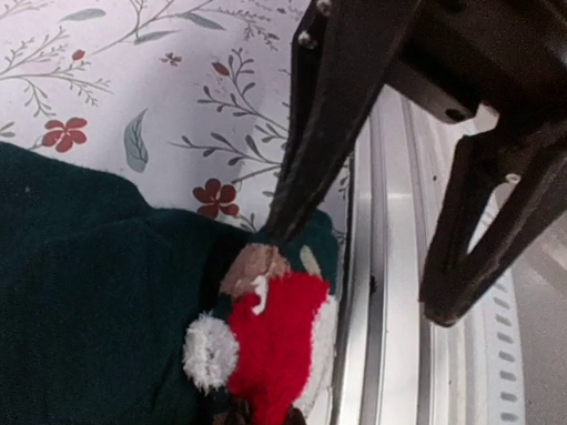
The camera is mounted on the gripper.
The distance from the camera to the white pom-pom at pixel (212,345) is 3.6 in.
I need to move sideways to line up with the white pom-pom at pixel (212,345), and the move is 0.5 in left.
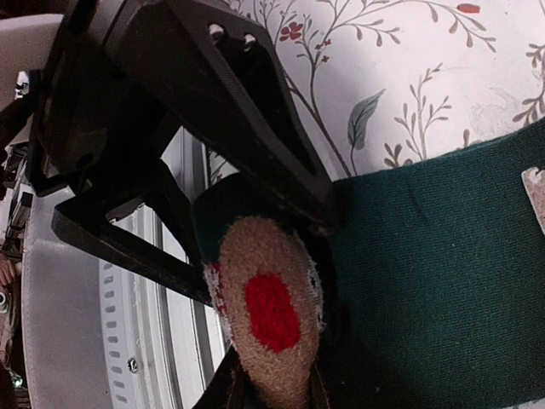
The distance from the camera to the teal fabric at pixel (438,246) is 3.2 in.
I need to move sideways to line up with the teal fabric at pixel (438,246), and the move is 2.0 in right.
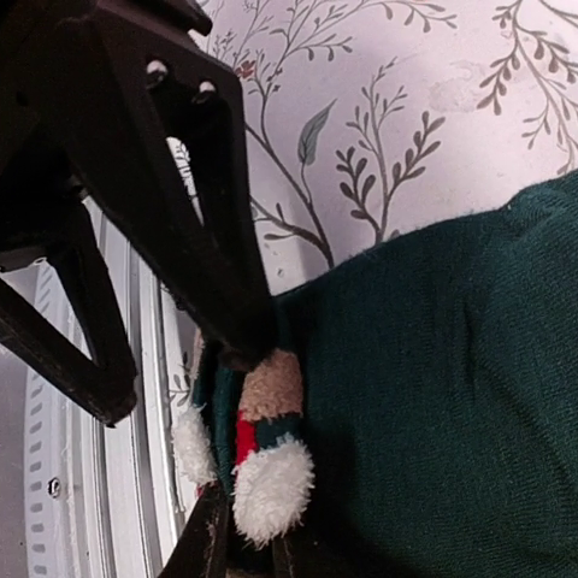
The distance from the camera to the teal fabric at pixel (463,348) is 2.8 in.
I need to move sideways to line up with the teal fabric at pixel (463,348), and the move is 1.6 in right.
